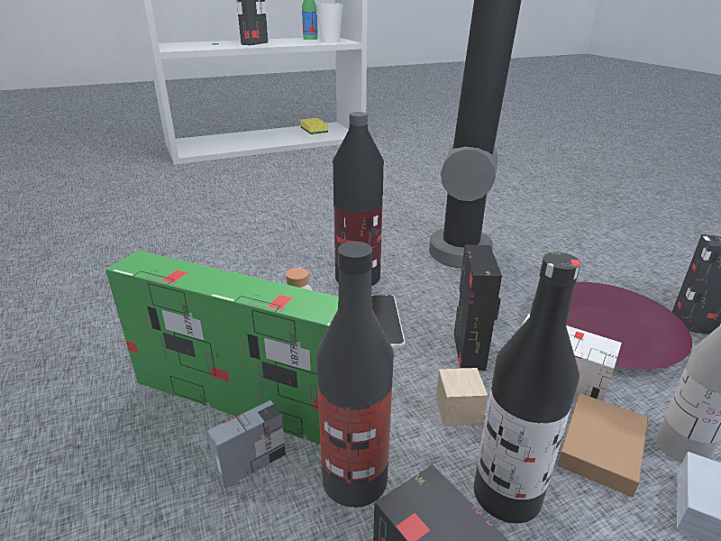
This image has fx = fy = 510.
the cube at column 460, row 397 range from camera = 25.0 in.
depth order the spot at pixel column 558, row 141 vs the spot at pixel column 123, row 446 - farther = The spot at pixel column 558, row 141.
d(the box at column 477, row 306, the spot at pixel column 228, row 453) = 14.5 in.
farther target (the spot at pixel column 427, row 477, the box at column 477, row 306) = The box at column 477, row 306.
camera range gap the spot at pixel column 84, row 141 over the spot at pixel column 228, row 453 = 48.3 in.
the spot at pixel column 61, row 161 depth estimate = 62.4 in.
3D dist the spot at pixel column 558, row 141 to the cube at column 460, row 397 = 57.6 in.
